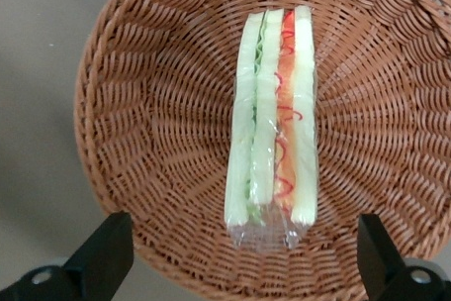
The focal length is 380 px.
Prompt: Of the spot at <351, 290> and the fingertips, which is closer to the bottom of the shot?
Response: the spot at <351, 290>

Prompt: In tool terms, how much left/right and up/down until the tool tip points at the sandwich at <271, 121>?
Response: 9 millimetres right, 27 millimetres up

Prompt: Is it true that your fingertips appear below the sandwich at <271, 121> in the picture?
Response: yes

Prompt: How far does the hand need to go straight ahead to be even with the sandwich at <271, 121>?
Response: 68 millimetres

